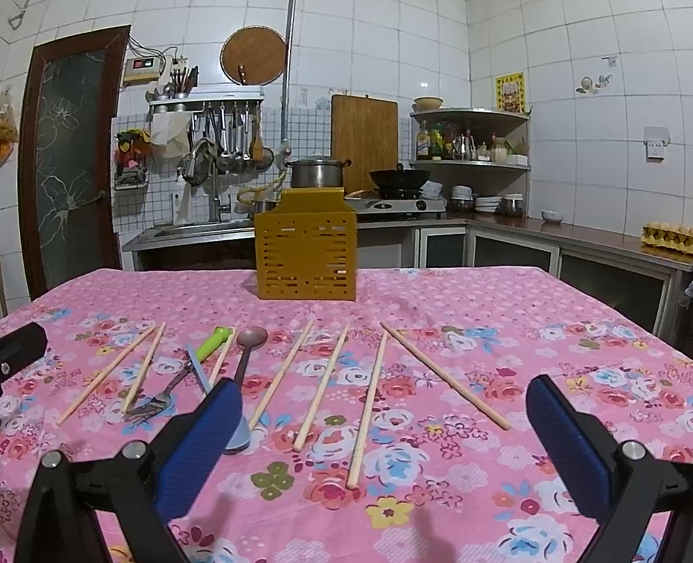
Which is at less depth: point (125, 423) or point (419, 142)? point (125, 423)
Is the camera closer to point (293, 14) than to point (225, 327)? No
Is it point (351, 412) or point (384, 540) that's farther from the camera? point (351, 412)
Can you tell how far point (368, 133) is from the camera, in centimetres? No need to be exact. Just the number. 189
What's the distance between point (225, 327) and point (384, 540), in centimetres? No need to be exact. Just the number. 33
Give an estimate of the distance between point (293, 14) and point (125, 423). I need it in centimetres. No need to be exact. Just the number. 209
